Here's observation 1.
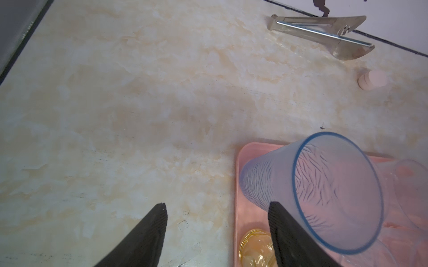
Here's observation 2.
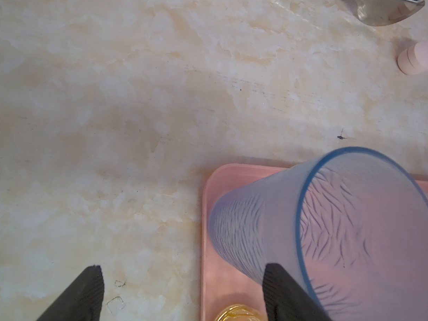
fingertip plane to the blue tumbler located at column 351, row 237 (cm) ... 5.0
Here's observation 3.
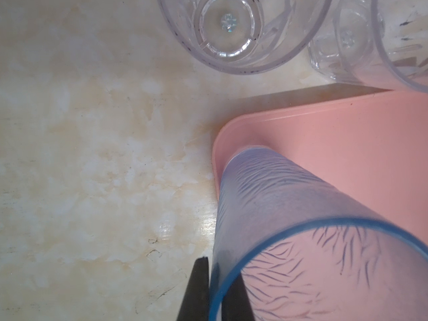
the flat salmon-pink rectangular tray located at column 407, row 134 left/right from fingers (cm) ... 18.7 to the right
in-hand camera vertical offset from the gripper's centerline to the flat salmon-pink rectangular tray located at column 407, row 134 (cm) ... 0.1 up
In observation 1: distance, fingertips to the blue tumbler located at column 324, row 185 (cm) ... 14.1
